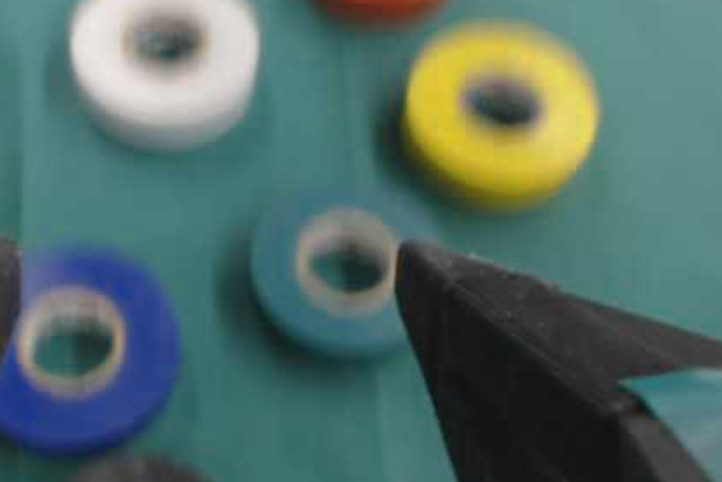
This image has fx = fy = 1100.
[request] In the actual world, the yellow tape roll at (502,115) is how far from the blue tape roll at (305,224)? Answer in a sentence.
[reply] The 3D distance between the yellow tape roll at (502,115) and the blue tape roll at (305,224) comes to 4.2 in.
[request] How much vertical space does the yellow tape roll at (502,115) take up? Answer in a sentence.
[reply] The yellow tape roll at (502,115) rises 0.8 in from the table.
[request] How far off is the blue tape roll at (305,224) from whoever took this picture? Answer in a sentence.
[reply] In this image, the depth of the blue tape roll at (305,224) is roughly 16.0 in.
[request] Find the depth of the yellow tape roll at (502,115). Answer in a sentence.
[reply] The distance between the lens and the yellow tape roll at (502,115) is 17.8 in.
